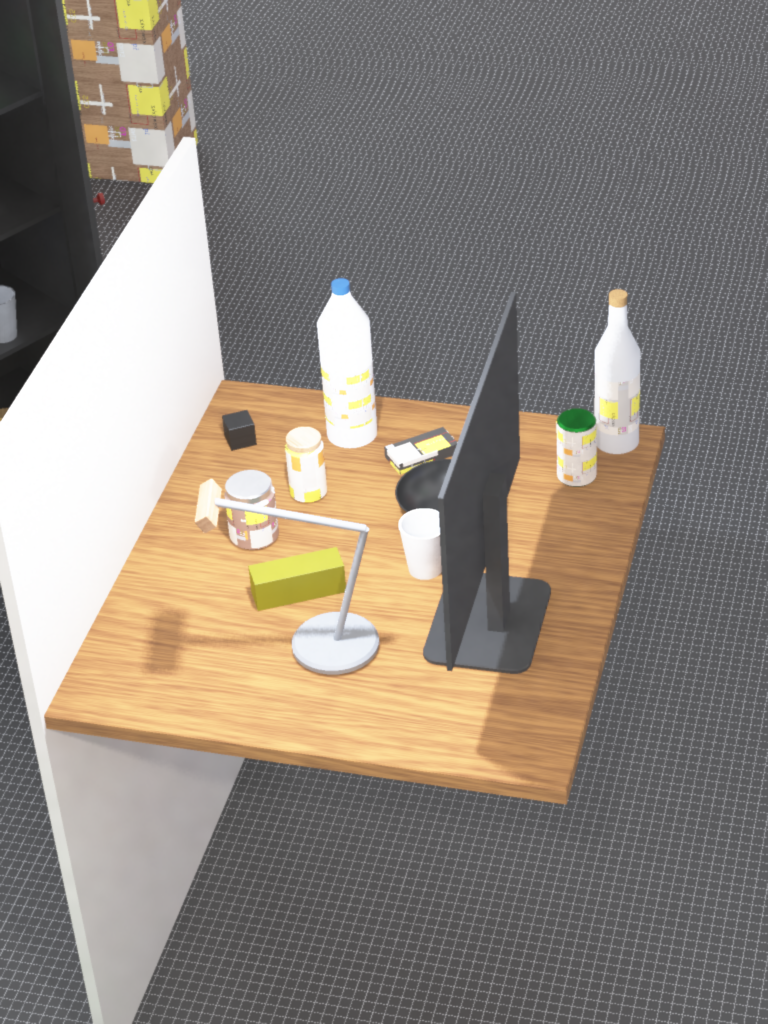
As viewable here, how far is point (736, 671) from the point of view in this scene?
4.727m

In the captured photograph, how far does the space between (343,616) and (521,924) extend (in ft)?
3.154

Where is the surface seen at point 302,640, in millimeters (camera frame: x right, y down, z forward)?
(-127, 200, 3584)

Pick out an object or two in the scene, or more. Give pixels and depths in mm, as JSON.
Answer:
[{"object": "cup", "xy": [421, 543], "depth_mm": 3649}, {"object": "jar", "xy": [248, 524], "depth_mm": 3752}]

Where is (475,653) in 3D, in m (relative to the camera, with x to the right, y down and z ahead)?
(0.141, 0.219, 3.549)

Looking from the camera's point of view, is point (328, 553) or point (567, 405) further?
point (567, 405)

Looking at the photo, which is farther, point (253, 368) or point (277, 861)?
point (253, 368)

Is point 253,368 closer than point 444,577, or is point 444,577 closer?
point 444,577

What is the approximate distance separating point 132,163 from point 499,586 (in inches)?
125.09

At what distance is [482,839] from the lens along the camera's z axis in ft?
14.437

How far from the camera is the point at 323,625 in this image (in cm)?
360.8

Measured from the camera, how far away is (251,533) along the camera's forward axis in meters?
3.764

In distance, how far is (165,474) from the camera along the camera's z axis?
393.5cm

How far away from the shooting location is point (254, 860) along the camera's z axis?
439.1 cm

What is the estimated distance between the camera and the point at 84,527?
3.586 meters

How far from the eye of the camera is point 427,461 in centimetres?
394.2

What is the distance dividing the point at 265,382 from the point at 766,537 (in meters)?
1.321

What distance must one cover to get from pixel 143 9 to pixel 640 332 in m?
1.589
